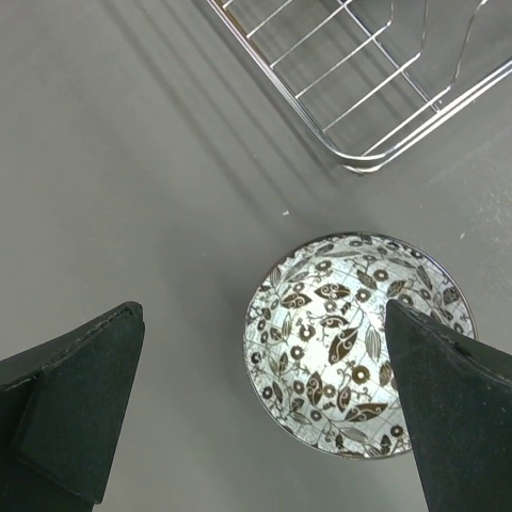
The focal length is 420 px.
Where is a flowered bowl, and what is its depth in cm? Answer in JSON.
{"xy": [319, 367], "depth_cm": 25.6}
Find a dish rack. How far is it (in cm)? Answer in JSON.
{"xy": [373, 74], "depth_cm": 29.3}
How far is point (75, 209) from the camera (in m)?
0.336
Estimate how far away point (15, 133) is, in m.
0.354
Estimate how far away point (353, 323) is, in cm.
25.6
